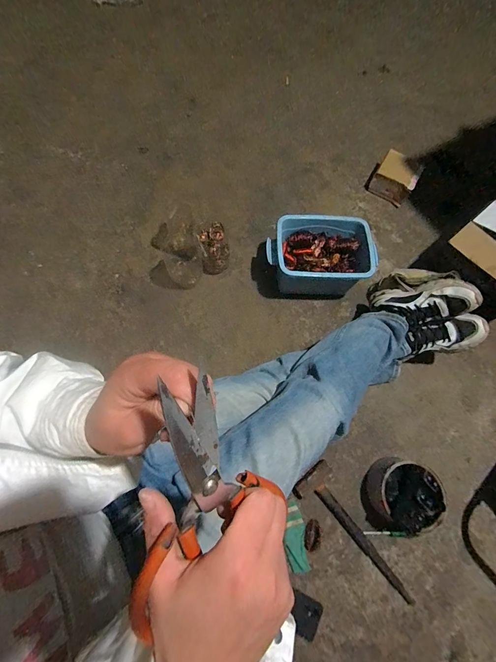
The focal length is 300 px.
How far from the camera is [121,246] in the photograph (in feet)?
3.194

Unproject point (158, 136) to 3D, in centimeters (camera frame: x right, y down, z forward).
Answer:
(-33.4, -72.8, 113.1)

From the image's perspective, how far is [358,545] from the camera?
28.48 inches

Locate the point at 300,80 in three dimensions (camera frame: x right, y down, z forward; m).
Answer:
(0.221, -1.044, 1.262)

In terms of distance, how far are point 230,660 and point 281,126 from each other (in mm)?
1417

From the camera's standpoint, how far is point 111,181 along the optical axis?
1068mm

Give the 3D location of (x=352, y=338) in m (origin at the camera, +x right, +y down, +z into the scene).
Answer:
(0.242, 0.017, 0.700)

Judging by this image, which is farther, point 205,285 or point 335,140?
point 335,140

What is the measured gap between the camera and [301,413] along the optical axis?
0.529 metres

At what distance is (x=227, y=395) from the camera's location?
611 millimetres

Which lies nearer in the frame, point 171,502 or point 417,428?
point 171,502

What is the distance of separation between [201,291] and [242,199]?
37.2 cm

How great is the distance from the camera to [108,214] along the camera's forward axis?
1.015 m

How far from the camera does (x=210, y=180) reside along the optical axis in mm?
1045

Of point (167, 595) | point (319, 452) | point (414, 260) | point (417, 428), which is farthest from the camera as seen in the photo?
point (414, 260)

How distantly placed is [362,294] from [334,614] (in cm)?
81.3

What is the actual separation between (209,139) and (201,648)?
131.9cm

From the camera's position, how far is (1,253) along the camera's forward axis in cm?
95.9

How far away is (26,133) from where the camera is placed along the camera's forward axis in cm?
111.9

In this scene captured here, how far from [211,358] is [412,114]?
1.191 meters

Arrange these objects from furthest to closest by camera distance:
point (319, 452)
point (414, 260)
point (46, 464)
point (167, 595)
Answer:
point (414, 260)
point (319, 452)
point (46, 464)
point (167, 595)

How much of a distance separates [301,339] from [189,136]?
2.896 feet

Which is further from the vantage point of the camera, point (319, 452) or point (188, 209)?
point (188, 209)
